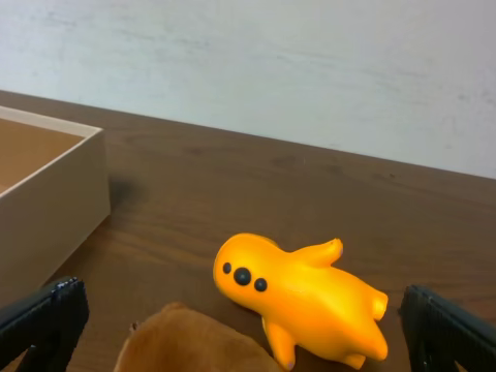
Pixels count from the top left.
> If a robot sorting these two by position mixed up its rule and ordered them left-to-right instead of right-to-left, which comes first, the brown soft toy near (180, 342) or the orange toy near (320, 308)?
The brown soft toy
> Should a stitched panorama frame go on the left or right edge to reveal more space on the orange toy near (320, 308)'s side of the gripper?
Right
